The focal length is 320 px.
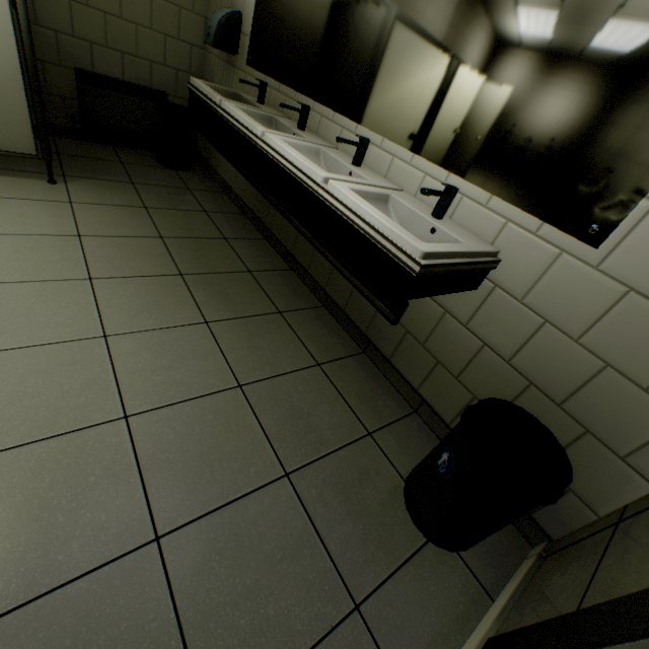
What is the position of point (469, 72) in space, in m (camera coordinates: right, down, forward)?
(0.64, -1.11, 1.43)

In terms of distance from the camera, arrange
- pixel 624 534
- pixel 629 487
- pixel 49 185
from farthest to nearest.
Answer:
1. pixel 49 185
2. pixel 629 487
3. pixel 624 534

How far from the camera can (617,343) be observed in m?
1.17

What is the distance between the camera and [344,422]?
168 centimetres

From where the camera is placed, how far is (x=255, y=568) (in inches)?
43.0

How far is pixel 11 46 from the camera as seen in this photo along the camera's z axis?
6.57 ft

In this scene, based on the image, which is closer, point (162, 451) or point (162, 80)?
point (162, 451)

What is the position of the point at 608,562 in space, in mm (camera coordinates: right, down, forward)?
(838, 701, 957)

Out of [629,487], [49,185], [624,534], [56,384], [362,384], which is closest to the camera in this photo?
[624,534]

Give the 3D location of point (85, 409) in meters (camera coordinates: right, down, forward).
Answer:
(-0.97, 0.34, 1.31)

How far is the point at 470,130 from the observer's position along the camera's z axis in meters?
1.46

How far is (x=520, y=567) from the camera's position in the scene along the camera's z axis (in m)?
1.37

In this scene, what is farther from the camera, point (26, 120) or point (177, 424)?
point (26, 120)

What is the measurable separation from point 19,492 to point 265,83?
2781mm

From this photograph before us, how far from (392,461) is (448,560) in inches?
16.9

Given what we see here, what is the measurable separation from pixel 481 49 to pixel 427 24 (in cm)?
35

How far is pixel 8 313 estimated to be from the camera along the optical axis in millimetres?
1534

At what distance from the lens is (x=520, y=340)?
4.65ft

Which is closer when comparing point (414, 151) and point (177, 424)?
point (177, 424)

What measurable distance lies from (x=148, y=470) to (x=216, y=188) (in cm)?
315

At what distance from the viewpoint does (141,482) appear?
3.87 feet

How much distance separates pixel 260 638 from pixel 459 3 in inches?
98.6

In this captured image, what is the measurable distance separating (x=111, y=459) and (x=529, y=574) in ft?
5.48
